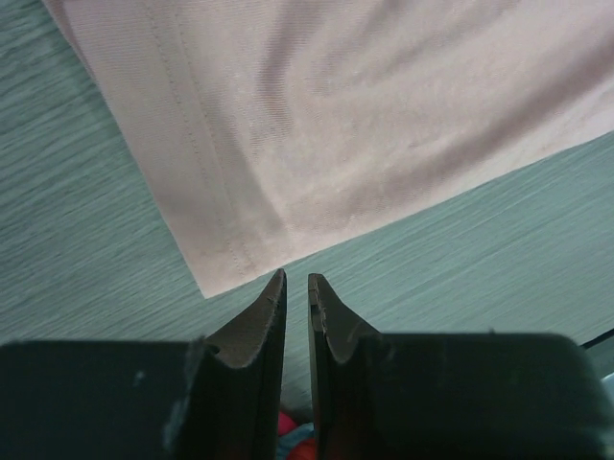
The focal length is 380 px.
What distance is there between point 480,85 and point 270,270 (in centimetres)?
12.3

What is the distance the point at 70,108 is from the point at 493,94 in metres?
0.162

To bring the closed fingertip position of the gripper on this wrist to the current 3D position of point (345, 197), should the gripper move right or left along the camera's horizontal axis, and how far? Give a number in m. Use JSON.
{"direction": "right", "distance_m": 0.021}

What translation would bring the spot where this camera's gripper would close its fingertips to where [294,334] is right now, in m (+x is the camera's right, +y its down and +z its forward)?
(-0.005, 0.043, 0.075)

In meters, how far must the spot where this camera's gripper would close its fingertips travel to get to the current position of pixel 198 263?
0.047

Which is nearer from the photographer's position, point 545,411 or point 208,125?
point 545,411

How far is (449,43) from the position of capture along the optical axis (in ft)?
0.468

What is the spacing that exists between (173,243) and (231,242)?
2.5 centimetres

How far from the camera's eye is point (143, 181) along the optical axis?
0.140m

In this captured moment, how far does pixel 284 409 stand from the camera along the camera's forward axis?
0.274 m

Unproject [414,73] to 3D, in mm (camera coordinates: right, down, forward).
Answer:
(42, -63, 147)

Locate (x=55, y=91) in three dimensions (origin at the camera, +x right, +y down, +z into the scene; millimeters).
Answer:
(-78, -43, 114)

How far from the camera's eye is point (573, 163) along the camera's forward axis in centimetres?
21.2

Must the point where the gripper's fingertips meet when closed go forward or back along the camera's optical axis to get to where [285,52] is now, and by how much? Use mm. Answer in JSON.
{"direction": "back", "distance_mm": 21}

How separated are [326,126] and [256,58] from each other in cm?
3.8

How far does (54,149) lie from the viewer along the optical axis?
124 mm

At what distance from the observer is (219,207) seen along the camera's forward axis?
0.156 m

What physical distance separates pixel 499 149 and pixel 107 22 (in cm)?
15.9

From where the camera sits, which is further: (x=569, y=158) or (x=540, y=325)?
(x=540, y=325)

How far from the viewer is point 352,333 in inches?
3.34

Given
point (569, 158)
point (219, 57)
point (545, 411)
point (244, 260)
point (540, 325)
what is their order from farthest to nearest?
point (540, 325) > point (569, 158) > point (244, 260) > point (219, 57) > point (545, 411)

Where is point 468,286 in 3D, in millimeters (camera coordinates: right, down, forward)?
(108, 36, 253)

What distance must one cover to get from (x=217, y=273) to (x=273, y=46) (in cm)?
9.8

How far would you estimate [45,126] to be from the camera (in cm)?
11.9

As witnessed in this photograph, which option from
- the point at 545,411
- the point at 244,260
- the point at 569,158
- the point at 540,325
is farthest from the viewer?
the point at 540,325

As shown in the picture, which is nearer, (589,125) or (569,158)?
(589,125)

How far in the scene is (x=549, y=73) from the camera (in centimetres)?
16.5
